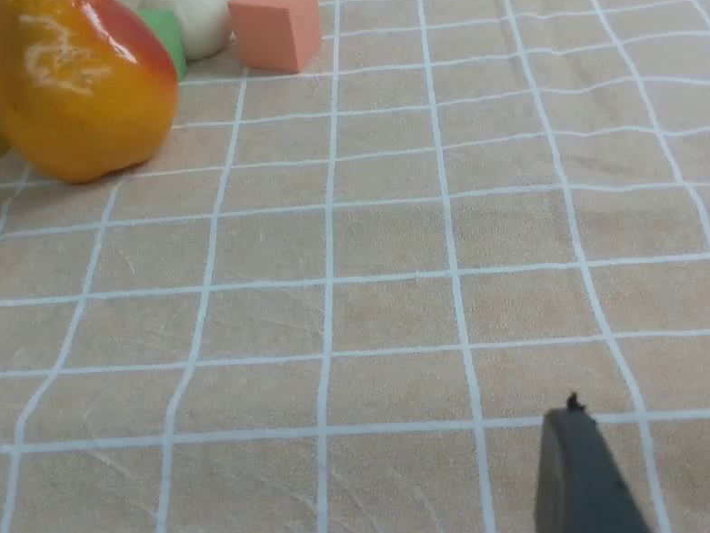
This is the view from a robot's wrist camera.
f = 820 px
What distance is the point at (117,175) from the camera at in inches? No need to be exact. Return JSON.

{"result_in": 15}

Of the point at (336,193) and the point at (193,49), which one is farther from the camera? Return JSON.

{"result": "point at (193,49)"}

Please report the distance between the lens and the point at (271,327). Measure in inches. No need to be exact. Return JSON.

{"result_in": 11}

Depth estimate for the point at (438,305), please. Measure in inches. No need to be exact. Return JSON.

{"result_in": 11}

Is the point at (707,402) more in the foreground than the point at (302,263)? Return JSON.

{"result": true}

